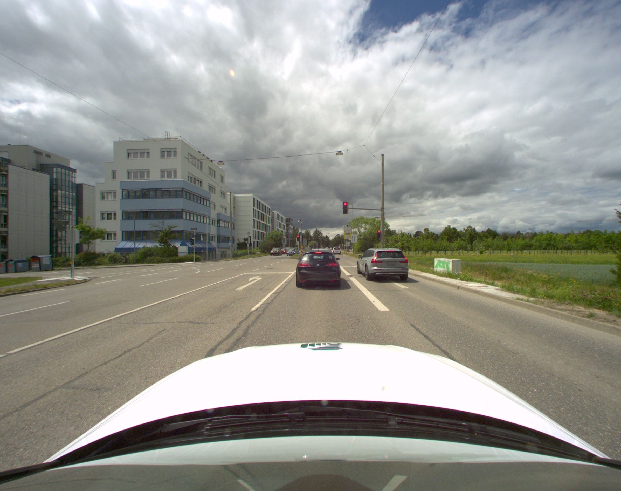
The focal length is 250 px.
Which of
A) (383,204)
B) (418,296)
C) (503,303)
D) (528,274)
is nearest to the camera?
(503,303)

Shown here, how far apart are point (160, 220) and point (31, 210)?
2703cm

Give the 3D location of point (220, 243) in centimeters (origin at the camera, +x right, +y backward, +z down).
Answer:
(-2092, -5932, -50)

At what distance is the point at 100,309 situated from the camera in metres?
6.81

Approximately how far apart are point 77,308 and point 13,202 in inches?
2426

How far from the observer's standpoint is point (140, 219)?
148 ft

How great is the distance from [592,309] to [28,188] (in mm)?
73833

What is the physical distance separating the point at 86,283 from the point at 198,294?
31.7 ft

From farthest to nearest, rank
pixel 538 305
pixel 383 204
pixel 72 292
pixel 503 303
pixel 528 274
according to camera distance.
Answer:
1. pixel 383 204
2. pixel 528 274
3. pixel 72 292
4. pixel 503 303
5. pixel 538 305

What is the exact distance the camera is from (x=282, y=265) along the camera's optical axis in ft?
73.2

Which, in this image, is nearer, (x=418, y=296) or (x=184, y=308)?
(x=184, y=308)

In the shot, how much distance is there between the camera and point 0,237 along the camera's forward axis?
149 feet

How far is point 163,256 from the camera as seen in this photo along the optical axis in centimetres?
3475

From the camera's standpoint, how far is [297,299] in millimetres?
7390

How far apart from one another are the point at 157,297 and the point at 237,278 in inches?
187

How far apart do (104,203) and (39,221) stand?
52.7ft

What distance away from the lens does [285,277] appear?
12.8m

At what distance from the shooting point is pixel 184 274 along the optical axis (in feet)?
54.8

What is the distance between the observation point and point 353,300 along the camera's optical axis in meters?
7.25

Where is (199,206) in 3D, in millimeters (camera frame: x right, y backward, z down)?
(-21704, -50155, -7501)

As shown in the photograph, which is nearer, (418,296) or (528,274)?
(418,296)

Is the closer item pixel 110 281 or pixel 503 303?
pixel 503 303

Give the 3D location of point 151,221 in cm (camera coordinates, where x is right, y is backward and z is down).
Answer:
(-2762, -4482, -418)
